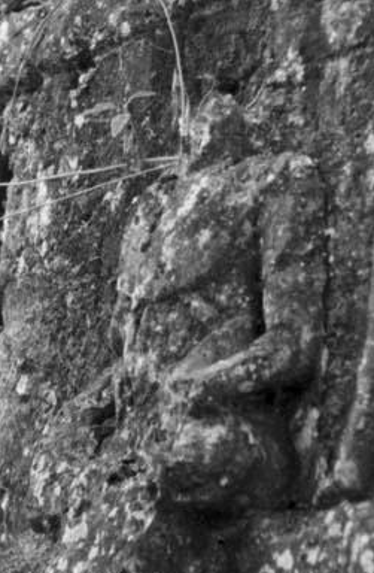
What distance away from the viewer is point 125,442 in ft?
11.2

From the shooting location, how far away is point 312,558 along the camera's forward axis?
299cm

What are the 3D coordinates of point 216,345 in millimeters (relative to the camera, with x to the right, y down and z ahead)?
(58, 114, 3257)

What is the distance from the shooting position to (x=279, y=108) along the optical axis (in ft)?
11.5

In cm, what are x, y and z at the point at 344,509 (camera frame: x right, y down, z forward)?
(28, 39, 299)

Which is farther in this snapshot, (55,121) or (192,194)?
(55,121)

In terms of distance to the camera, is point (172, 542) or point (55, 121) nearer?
point (172, 542)

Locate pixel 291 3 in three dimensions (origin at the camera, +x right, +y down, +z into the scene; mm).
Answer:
(220, -596, 3539)

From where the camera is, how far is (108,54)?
4.04m

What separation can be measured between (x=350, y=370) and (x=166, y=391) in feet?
1.18

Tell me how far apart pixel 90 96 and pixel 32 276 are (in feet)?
1.50

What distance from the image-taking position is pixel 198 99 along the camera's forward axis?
147 inches

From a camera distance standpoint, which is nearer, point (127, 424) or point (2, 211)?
point (127, 424)

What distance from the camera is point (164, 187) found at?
3624 millimetres

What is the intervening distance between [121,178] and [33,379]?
1.70 ft

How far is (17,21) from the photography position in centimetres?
441

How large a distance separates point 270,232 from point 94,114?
2.87 ft

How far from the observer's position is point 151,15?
154 inches

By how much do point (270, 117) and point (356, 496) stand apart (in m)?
0.89

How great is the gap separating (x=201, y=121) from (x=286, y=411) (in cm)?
69

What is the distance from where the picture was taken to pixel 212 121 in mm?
3520
